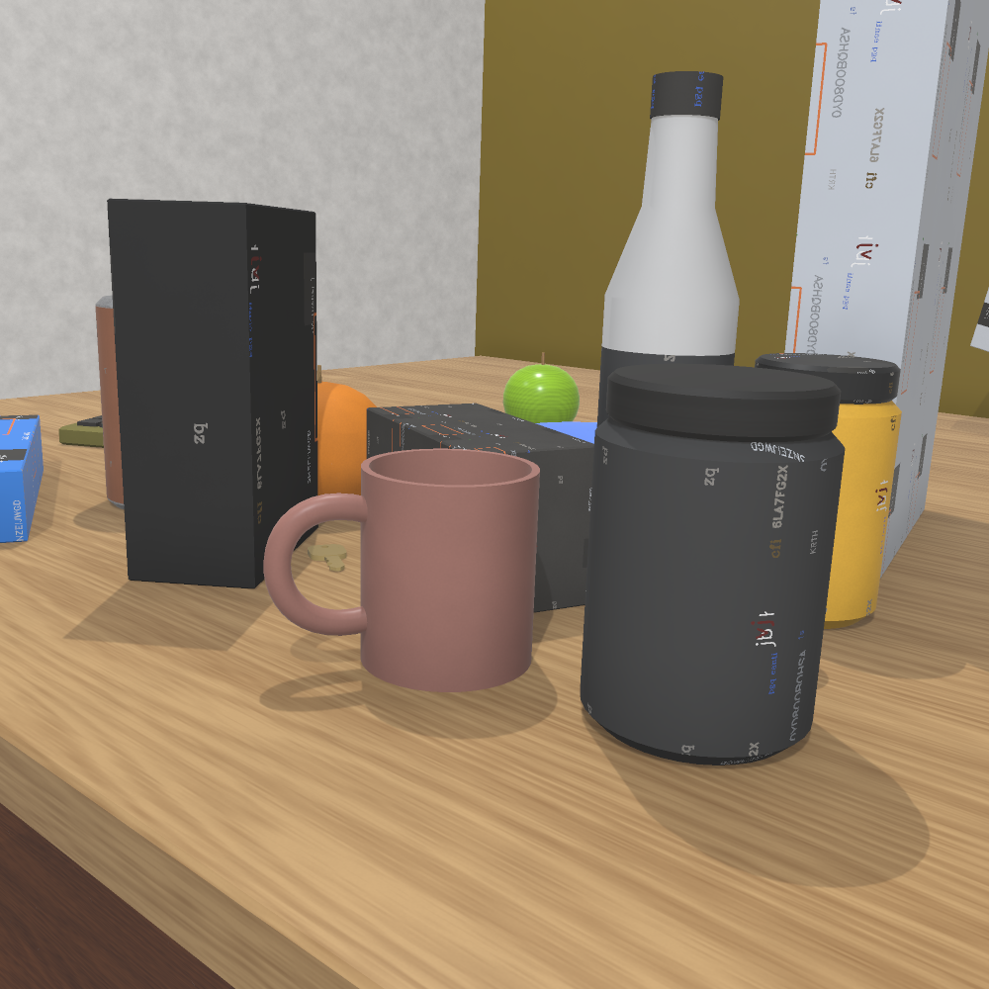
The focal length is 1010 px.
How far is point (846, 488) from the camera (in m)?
0.422
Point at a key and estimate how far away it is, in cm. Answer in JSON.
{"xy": [328, 555], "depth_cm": 51.3}
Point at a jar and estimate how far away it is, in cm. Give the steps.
Position in the image: (710, 559)
Endpoints: (588, 555), (830, 573)
Apparent span = √((830 - 588)² + (573 - 555)²) = 243 px
Actual span ≈ 7.6 cm
Distance from the camera = focal length × actual span / apparent span = 1010 × 7.6 / 243 = 31.6 cm
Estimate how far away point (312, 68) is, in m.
3.944
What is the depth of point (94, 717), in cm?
33.9
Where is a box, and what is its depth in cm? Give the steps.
Position in the image: (213, 382)
Endpoints: (211, 202), (214, 586)
Apparent span = √((214 - 211)² + (586 - 202)²) = 384 px
Actual span ≈ 17.1 cm
Distance from the camera = focal length × actual span / apparent span = 1010 × 17.1 / 384 = 45.0 cm
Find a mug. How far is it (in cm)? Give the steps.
Position in the image: (428, 567)
Endpoints: (263, 562), (534, 574)
Apparent span = √((534 - 263)² + (574 - 562)²) = 271 px
Actual span ≈ 9.9 cm
Distance from the camera = focal length × actual span / apparent span = 1010 × 9.9 / 271 = 36.9 cm
